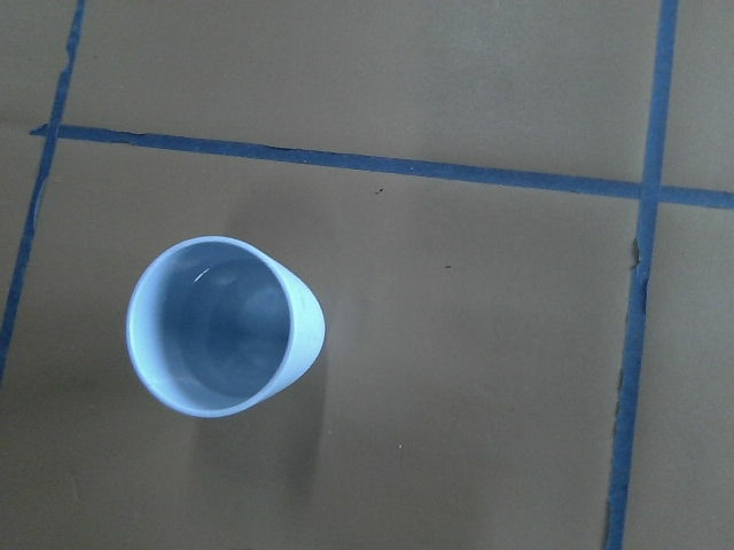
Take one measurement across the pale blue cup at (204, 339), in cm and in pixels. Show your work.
True size ~ 8.4 cm
Edges: (152, 392), (280, 264)
Size in pixels = sqrt((280 - 152)**2 + (392 - 264)**2) = 181 px
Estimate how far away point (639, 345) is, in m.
0.299
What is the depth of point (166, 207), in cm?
35.7
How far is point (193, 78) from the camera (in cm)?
36.7
